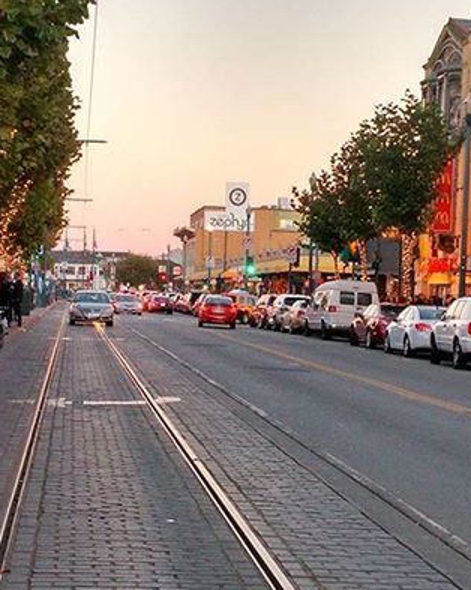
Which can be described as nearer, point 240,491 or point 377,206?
point 240,491

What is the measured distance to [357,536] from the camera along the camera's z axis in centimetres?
982

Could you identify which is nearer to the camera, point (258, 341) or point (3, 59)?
point (3, 59)

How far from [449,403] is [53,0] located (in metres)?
8.66

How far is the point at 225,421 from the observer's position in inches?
700

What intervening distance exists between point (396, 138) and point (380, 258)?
5454mm

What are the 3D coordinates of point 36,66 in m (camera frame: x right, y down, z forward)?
(-3.09, -3.54, 21.60)

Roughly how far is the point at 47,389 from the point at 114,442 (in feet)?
23.6

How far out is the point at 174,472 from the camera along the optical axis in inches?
511

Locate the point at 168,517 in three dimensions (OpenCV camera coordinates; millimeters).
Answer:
(-514, 1709, 10514)

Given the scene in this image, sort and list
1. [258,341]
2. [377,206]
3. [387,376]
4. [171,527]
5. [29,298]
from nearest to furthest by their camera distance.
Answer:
[171,527], [387,376], [258,341], [377,206], [29,298]

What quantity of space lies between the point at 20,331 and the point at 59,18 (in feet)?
101

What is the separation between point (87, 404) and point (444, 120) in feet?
141

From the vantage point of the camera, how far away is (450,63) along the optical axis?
208ft

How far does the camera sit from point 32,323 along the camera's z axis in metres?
60.5

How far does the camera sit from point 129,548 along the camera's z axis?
9247 mm

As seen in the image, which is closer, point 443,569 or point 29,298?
point 443,569

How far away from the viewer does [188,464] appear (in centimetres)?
1346

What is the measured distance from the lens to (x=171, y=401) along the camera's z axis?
67.0 feet

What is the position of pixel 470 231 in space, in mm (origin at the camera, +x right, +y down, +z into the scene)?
(10014, -2668, 59291)

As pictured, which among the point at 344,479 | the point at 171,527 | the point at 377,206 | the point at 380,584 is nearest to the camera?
the point at 380,584

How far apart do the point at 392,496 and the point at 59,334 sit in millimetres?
36629

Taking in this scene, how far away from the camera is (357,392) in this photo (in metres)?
23.0
